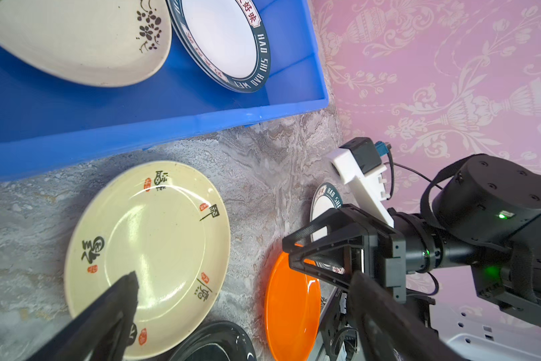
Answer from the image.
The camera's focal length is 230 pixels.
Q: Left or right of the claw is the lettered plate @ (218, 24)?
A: left
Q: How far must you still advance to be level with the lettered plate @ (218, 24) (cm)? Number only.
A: 28.4
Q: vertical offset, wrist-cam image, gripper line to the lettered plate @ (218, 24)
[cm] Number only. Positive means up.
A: 9.9
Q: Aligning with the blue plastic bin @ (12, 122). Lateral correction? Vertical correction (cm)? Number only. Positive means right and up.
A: -15.4, 3.8
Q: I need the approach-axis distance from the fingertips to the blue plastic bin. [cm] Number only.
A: 8.6
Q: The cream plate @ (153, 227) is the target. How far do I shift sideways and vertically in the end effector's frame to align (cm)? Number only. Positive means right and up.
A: -8.5, -6.6
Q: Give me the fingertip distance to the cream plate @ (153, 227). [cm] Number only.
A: 14.9
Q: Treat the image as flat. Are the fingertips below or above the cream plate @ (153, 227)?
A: below
